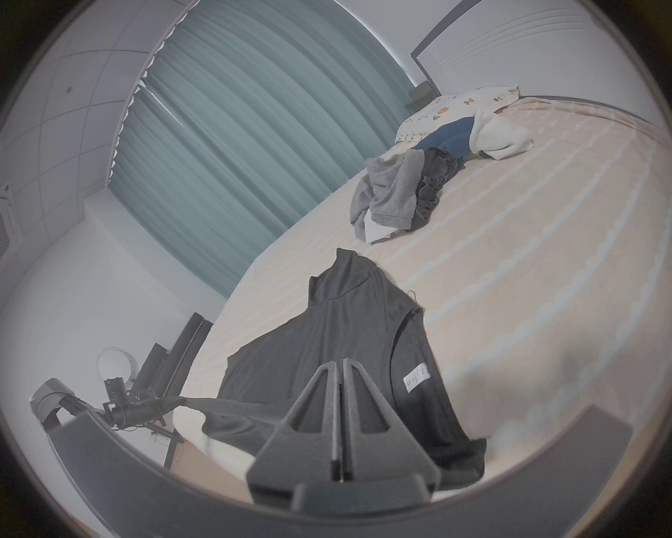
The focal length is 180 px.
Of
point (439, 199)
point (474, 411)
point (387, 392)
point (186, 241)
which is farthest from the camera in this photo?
point (186, 241)

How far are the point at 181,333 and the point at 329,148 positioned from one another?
8.642 feet

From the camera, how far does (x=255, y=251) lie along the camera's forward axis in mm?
1963

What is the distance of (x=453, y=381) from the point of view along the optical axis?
0.470ft

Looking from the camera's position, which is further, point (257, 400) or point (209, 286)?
point (209, 286)

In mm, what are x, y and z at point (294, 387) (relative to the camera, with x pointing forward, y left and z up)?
(268, 69, -198)

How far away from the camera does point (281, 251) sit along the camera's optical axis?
3.486ft

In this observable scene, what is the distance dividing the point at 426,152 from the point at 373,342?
1.354ft

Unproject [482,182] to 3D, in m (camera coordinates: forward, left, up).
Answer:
(0.285, -0.298, 0.176)

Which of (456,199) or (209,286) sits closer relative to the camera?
(456,199)

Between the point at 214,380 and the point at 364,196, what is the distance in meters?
0.775

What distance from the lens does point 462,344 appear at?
0.161 metres

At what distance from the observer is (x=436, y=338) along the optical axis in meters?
0.188

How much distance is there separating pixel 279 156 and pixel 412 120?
1.091 metres

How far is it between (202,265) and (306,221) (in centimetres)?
187.4

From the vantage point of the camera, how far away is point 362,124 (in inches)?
47.03

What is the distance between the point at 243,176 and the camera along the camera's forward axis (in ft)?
4.776

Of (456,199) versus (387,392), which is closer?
(387,392)

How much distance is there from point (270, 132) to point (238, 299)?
133.4 centimetres

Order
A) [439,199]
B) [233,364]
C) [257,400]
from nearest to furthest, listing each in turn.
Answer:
[257,400] < [439,199] < [233,364]

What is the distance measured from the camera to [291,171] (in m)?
1.439

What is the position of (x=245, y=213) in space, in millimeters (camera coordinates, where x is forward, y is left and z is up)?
(1683, 915, 561)

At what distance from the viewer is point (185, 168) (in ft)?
4.447
